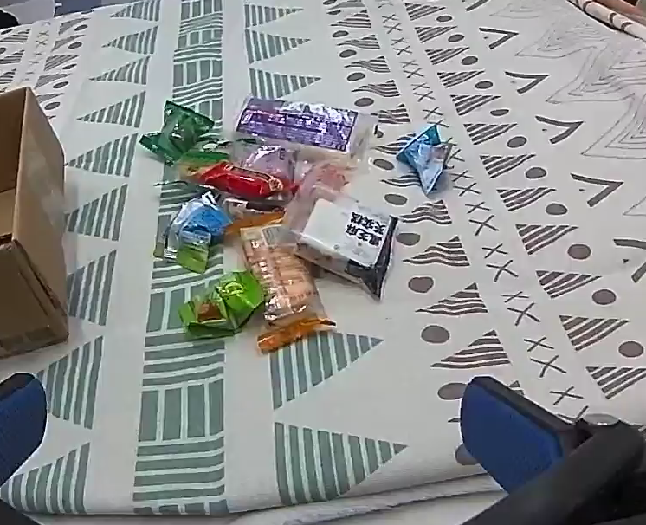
1. In this picture, how far from the camera is pixel (x=301, y=246)?
The range from the camera to pixel (x=301, y=246) is 0.43 m.
2. hey which is further back, pixel (x=350, y=87) or pixel (x=635, y=171)
In this photo, of pixel (x=350, y=87) and pixel (x=635, y=171), the more distant one is pixel (x=350, y=87).
3. I'm wondering how far pixel (x=240, y=368) is from pixel (x=635, y=171).
Measured in 3D, the distance from pixel (x=635, y=171) to pixel (x=240, y=368) is 0.36 m.
4. how much behind pixel (x=240, y=368) is pixel (x=624, y=117)
The distance from the camera to pixel (x=624, y=117) exceeds that to pixel (x=240, y=368) by 0.13 m.
5. how far pixel (x=624, y=117) from pixel (x=350, y=87)
The distance separating pixel (x=624, y=117) and pixel (x=350, y=87) is roughly 0.27 m.
6. Pixel (x=596, y=350) from pixel (x=301, y=246), distance?
A straight line from pixel (x=596, y=350) to pixel (x=301, y=246) would be 0.21 m long.
7. How far away from the viewer does pixel (x=596, y=350) sit?
Pixel (x=596, y=350) lies at roughly 0.38 m from the camera.
